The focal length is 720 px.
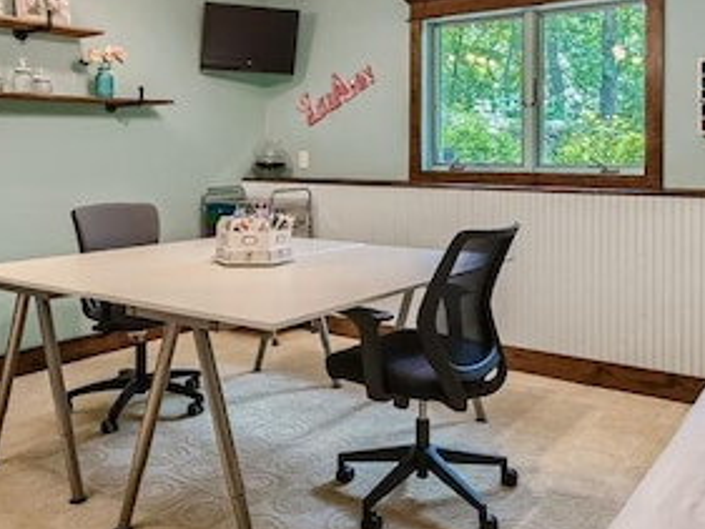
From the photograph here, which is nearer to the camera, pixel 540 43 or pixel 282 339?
pixel 540 43

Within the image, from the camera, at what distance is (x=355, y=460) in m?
2.78

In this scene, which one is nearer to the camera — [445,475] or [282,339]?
[445,475]

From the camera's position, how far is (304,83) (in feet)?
17.1

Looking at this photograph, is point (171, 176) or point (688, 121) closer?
point (688, 121)

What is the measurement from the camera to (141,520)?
2562 mm

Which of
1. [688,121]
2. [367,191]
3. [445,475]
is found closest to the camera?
[445,475]

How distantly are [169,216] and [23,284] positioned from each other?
2.31m

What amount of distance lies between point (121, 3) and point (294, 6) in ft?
4.49

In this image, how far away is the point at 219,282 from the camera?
253cm

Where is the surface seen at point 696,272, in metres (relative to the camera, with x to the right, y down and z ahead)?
(1.70, 0.02, 3.54)

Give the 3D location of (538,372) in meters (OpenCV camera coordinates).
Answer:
(1.05, 0.58, 4.14)

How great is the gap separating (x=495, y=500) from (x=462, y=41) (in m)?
2.93

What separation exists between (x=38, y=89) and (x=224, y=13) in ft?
4.82

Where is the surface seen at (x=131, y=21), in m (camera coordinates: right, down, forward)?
(-1.39, -1.55, 4.40)

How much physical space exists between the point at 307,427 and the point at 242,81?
9.36 ft

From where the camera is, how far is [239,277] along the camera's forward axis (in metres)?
2.64

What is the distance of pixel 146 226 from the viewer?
12.7 ft

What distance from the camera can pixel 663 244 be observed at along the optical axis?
362cm

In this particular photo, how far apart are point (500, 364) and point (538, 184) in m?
1.90

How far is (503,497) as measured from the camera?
8.85 ft

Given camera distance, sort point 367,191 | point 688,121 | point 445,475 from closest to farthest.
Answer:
point 445,475, point 688,121, point 367,191

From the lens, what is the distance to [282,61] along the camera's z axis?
16.6ft
